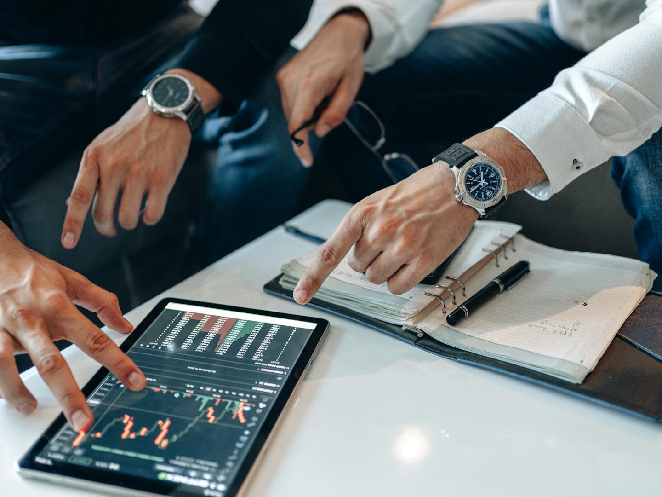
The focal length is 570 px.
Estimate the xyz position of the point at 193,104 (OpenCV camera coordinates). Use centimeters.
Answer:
(-23, -24, 96)

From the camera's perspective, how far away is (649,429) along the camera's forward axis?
551 millimetres

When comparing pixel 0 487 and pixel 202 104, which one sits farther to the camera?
pixel 202 104

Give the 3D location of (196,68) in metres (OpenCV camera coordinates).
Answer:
(-0.24, -0.32, 1.02)

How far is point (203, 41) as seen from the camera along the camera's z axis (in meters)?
1.05

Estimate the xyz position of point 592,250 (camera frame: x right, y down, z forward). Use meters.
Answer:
(0.47, 0.00, 1.02)

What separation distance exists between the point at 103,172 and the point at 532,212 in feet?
2.47

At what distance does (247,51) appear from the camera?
1092 millimetres

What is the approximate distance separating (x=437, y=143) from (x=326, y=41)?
1.19ft

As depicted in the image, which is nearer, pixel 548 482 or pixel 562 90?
pixel 548 482

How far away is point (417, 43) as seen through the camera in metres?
1.38

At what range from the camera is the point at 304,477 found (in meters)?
0.52

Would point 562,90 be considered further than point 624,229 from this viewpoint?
No

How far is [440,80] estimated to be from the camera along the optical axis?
4.32 feet

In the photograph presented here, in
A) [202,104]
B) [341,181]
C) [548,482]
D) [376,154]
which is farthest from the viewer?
[341,181]

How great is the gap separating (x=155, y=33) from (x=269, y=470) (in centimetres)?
101

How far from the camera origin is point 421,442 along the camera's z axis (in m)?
0.56

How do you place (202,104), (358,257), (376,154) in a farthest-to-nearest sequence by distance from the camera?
(376,154) > (202,104) > (358,257)

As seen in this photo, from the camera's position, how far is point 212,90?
1.03 meters

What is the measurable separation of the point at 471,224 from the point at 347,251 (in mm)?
169

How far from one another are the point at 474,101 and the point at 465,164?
0.65 metres

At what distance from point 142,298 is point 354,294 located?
2.39ft

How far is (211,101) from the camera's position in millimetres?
1030
